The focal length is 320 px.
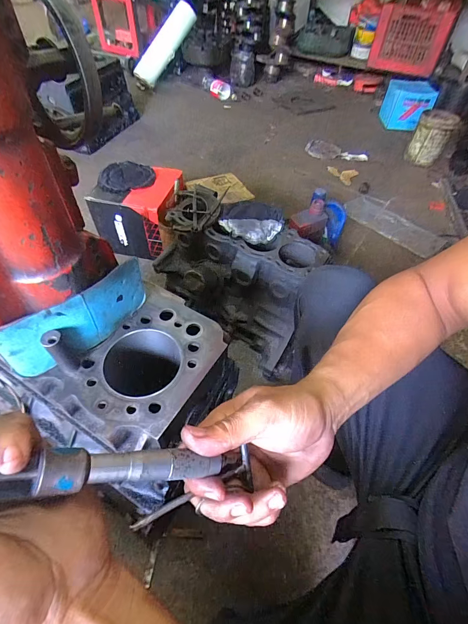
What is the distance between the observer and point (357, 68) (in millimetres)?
2030

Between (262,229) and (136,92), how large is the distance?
1.64m

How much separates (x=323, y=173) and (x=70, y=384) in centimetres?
146.7

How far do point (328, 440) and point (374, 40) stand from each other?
2.52 m

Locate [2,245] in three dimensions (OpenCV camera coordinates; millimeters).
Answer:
(-213, -61, 295)

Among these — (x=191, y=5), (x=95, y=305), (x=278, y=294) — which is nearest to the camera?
(x=95, y=305)

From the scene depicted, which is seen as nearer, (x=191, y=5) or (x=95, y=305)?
(x=95, y=305)

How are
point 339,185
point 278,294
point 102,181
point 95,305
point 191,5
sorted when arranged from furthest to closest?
point 191,5 > point 339,185 > point 102,181 > point 278,294 > point 95,305

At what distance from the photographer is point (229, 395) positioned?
60.8 cm

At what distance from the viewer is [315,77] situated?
212.4 centimetres

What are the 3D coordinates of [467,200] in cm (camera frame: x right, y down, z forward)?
(97.6, -46.4, 134.0)

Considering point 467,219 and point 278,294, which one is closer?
point 278,294

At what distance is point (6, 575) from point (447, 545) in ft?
1.05

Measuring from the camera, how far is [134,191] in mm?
991

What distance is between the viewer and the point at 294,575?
589mm

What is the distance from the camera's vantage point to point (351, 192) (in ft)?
4.66

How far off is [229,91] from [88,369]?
2.19 meters

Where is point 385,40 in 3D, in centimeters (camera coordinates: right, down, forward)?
(86.0, -153.5, 181.8)

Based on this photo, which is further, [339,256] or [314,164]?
[314,164]

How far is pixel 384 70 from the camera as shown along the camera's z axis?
76.12 inches

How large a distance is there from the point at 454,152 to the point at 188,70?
5.718 feet

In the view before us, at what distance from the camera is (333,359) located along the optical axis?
295mm

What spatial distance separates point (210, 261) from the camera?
0.83m
